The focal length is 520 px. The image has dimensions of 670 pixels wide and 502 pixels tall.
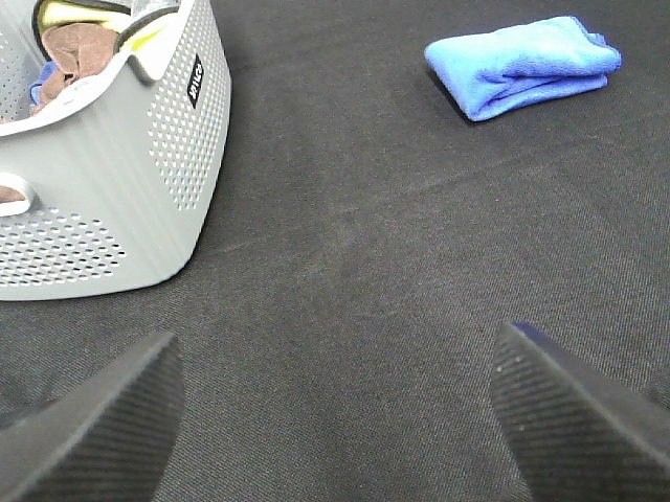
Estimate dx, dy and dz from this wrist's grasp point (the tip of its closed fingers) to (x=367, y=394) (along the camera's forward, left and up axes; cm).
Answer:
(24.8, -2.5, -8.7)

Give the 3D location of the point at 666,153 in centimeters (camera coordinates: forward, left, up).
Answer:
(48.0, -30.7, 6.9)

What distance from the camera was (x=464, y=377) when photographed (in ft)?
1.21

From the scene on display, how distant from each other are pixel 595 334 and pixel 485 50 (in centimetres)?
29.5

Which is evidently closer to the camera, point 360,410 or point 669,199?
point 360,410

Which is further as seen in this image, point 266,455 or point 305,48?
point 305,48

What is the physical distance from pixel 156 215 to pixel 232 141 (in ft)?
0.61

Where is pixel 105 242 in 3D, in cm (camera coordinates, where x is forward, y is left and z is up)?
(39.2, 17.2, -1.1)

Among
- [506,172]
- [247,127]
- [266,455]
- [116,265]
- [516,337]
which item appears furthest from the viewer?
[247,127]

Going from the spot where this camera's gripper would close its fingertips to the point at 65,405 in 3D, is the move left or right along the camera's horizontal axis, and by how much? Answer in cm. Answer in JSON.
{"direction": "left", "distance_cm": 4.4}

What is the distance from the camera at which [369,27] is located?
68.2 cm

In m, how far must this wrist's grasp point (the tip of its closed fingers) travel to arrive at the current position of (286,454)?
0.26

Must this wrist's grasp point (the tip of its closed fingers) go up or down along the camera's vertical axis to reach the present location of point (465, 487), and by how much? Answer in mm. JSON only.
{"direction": "down", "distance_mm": 130}

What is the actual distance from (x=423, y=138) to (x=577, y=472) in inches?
18.52

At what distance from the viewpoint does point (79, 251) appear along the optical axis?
1.304 ft

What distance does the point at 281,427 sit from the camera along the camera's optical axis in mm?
362

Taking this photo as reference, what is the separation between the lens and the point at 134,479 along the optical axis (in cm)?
9.5

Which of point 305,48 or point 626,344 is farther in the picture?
point 305,48

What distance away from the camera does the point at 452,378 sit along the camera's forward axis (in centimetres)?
36.9

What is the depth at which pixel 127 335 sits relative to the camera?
0.42m

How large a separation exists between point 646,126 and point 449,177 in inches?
7.85

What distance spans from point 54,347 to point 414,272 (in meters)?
0.30

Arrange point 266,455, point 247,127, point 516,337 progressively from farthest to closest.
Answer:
point 247,127 > point 266,455 > point 516,337

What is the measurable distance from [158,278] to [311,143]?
212 millimetres

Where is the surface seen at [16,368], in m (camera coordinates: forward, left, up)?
(0.416, 0.253, -0.112)

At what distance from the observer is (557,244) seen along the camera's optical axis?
0.43 meters

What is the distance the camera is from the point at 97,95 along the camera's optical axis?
0.32 metres
